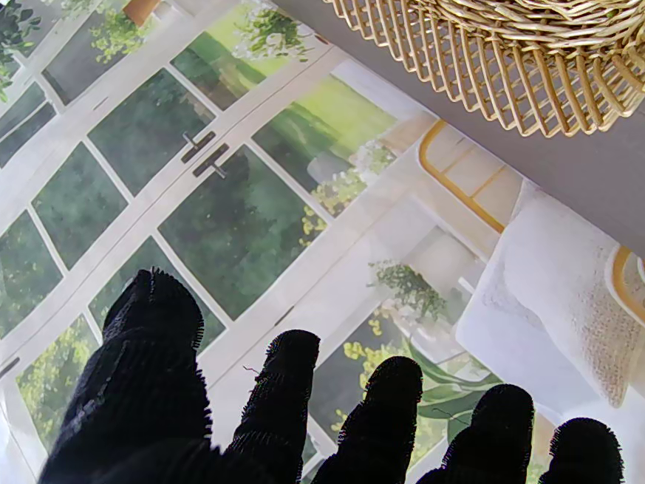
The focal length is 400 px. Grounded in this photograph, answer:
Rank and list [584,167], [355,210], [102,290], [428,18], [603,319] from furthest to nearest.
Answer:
[102,290]
[355,210]
[603,319]
[584,167]
[428,18]

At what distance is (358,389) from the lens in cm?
53.0

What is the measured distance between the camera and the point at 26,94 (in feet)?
2.926

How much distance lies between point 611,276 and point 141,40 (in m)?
0.894

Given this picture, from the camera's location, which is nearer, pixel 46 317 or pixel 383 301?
pixel 383 301

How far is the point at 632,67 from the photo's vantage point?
0.629 feet

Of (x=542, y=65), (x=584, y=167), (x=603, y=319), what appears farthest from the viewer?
(x=603, y=319)

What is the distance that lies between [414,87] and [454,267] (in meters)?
0.258

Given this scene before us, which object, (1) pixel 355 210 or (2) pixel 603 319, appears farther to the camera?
(1) pixel 355 210

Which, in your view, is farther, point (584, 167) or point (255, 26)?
point (255, 26)

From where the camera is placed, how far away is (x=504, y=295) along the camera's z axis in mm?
487

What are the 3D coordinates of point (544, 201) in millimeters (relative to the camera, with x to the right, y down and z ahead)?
(279, -51, 502)

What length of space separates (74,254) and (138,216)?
0.476ft

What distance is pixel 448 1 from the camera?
28.7cm

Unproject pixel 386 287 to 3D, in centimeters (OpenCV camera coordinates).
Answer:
(8.6, 6.2, 53.9)

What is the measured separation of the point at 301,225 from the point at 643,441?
18.99 inches

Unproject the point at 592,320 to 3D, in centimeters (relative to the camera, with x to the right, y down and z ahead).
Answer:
(31.1, 9.0, 45.1)

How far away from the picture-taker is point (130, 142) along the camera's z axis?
0.752 meters

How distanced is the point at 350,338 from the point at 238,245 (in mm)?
223

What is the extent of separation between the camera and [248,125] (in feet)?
2.222

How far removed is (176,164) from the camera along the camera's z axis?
70.3cm

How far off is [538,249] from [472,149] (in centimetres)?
16.1

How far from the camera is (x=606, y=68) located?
0.218m
